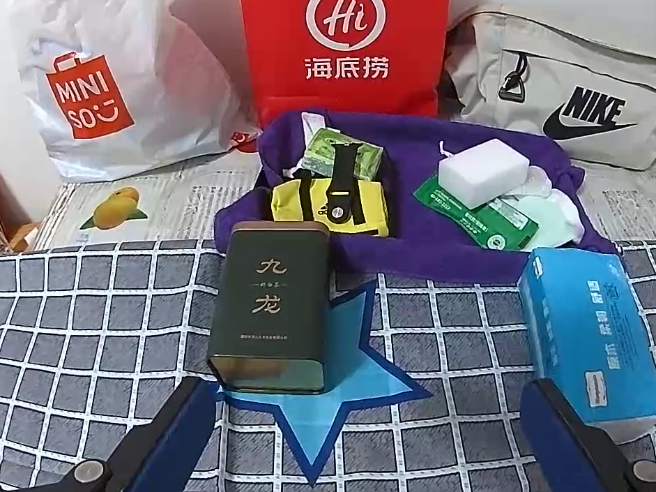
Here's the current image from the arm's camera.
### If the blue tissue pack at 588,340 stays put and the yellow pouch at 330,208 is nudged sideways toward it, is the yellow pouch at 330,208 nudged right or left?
Right

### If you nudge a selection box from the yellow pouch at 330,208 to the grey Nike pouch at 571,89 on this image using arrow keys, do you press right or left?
Right

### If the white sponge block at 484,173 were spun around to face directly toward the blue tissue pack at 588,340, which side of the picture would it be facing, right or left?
Right

